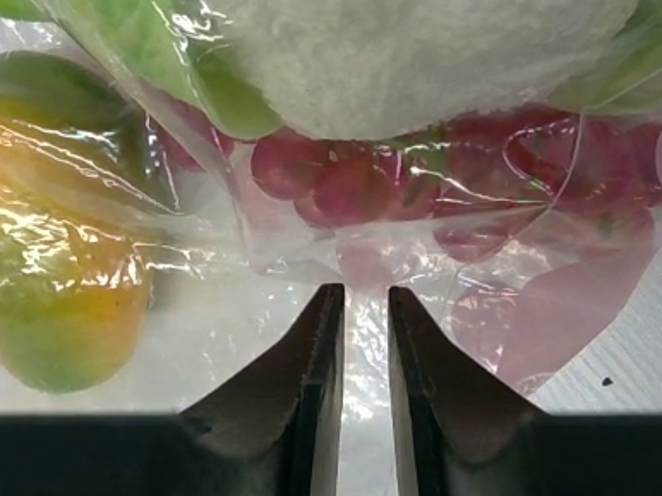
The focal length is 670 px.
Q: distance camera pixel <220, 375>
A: Approximately 24.5 cm
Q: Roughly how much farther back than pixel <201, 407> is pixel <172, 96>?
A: Approximately 2.8 cm
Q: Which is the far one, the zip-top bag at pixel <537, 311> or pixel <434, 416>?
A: The zip-top bag at pixel <537, 311>
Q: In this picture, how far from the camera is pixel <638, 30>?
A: Approximately 11.4 cm
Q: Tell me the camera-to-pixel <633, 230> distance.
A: Approximately 15.4 cm
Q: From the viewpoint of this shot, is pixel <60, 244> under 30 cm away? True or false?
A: True
